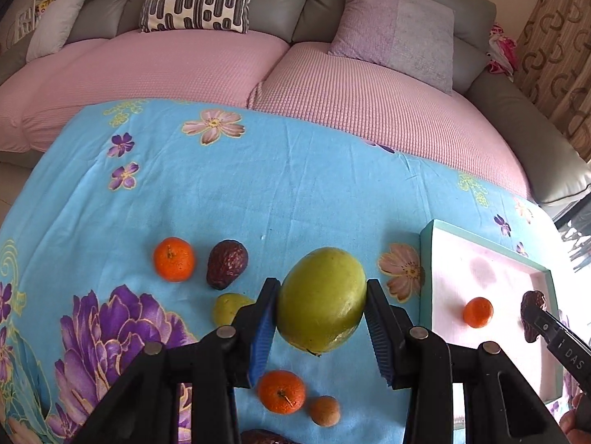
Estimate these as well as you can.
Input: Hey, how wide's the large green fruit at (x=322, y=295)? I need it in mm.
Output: 36 mm
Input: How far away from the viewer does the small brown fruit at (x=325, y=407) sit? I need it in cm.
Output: 15 cm
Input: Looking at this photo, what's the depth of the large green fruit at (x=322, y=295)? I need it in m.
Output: 0.09 m
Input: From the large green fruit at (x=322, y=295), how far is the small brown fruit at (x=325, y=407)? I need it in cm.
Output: 12 cm
